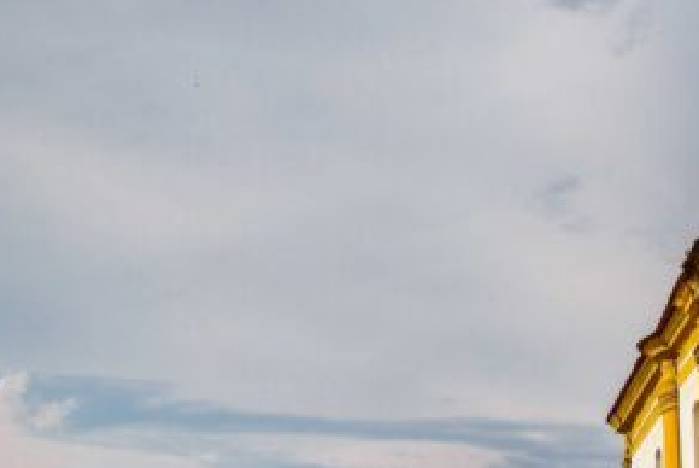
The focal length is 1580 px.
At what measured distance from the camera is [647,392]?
2800 centimetres

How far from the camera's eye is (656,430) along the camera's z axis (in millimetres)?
26916

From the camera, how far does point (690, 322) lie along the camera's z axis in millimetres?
22654

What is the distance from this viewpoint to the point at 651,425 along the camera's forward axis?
1096 inches
